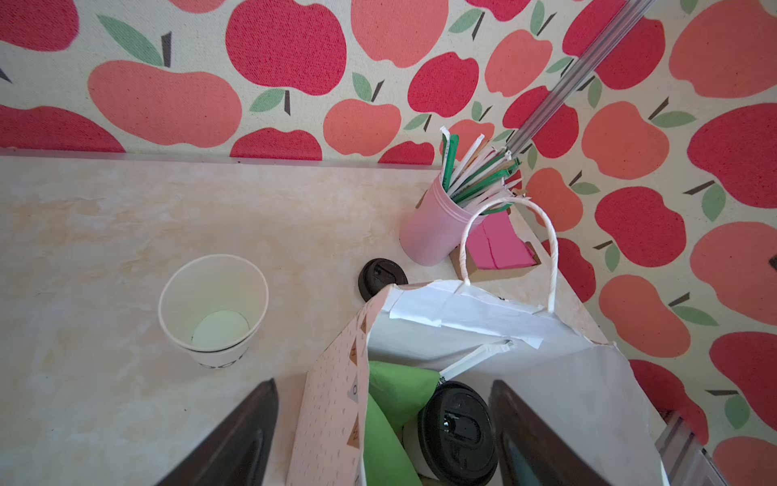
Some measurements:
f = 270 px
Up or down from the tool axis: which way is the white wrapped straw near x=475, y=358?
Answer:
Shift down.
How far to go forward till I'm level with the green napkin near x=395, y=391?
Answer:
11.2 cm more.
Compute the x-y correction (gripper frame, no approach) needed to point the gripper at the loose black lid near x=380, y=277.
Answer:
Shift 0.4 cm left and 17.7 cm down.
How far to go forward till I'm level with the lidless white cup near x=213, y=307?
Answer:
19.6 cm more.
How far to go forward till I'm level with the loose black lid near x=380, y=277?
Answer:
32.1 cm more.
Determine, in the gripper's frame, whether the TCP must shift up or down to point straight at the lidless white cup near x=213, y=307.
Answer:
Move down.
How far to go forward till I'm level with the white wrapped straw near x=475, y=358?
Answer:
13.0 cm more.
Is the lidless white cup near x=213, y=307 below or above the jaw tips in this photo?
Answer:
The lidless white cup near x=213, y=307 appears above the jaw tips in the photo.
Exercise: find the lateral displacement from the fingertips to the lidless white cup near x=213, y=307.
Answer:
Probably 20.5 cm left.
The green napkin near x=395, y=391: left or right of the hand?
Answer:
I'm going with right.
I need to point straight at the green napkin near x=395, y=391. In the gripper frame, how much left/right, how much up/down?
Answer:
It's 1.2 cm right and 15.7 cm down in the gripper's frame.
